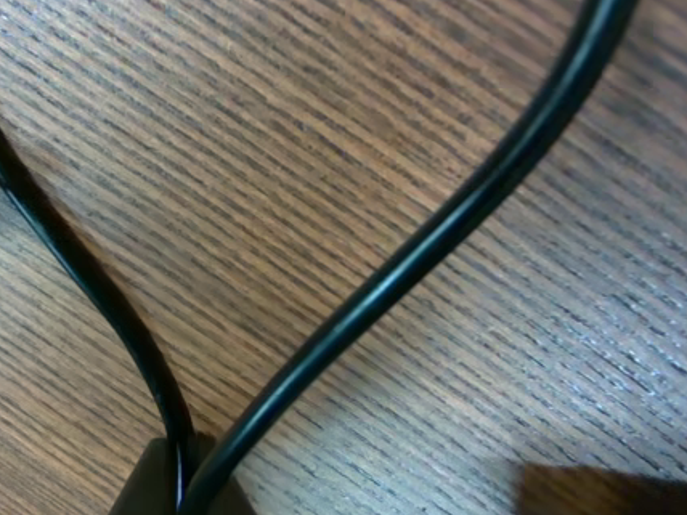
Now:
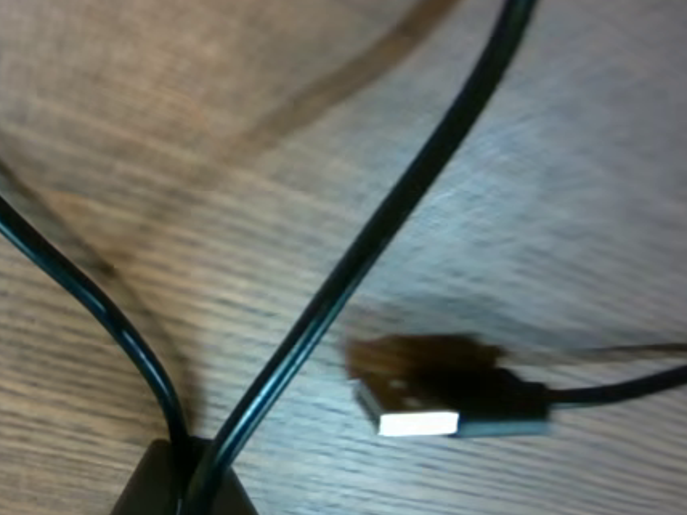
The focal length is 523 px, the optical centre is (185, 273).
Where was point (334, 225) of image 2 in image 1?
[484, 438]
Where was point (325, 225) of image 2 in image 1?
[474, 435]
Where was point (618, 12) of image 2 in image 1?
out of view
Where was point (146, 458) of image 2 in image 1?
on the gripper
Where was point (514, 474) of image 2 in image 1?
out of view
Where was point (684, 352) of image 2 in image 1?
out of view
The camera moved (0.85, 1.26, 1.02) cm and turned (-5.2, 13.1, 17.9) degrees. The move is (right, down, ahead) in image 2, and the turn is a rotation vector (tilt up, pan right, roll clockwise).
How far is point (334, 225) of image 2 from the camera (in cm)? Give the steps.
In image 1: (484, 438)
Lens distortion: small
Without the rotation = (484, 438) rotated by (5.2, -13.1, -17.9) degrees = (364, 304)
Shift in y = 304 - 225 = 79 px
Pixels from centre = 304 - 273 = 31 px
Depth = (focal length · move down - pixels from centre · move ahead) / shift = (523 · 1.26 - 31 · 1.02) / 79 = (658.98 - 31.62) / 79 = 627.36 / 79 = 7.9 cm
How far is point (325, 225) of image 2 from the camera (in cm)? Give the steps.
In image 1: (474, 435)
Lens distortion: small
Without the rotation = (474, 435) rotated by (5.2, -13.1, -17.9) degrees = (355, 304)
Shift in y = 304 - 225 = 79 px
Pixels from centre = 304 - 273 = 31 px
Depth = (focal length · move down - pixels from centre · move ahead) / shift = (523 · 1.26 - 31 · 1.02) / 79 = (658.98 - 31.62) / 79 = 627.36 / 79 = 7.9 cm
